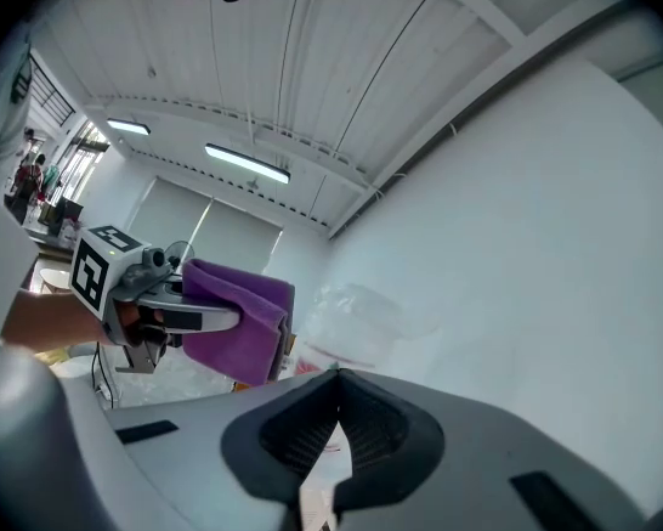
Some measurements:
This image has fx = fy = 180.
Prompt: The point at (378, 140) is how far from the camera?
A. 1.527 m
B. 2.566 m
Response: A

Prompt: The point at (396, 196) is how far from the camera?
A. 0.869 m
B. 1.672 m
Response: B

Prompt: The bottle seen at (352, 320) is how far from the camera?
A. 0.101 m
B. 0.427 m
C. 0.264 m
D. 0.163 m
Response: B

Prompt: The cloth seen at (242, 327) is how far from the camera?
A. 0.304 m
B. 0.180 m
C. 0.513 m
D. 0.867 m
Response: B

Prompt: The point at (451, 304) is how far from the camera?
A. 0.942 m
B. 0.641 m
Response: B

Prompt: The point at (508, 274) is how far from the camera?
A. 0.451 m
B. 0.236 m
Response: A

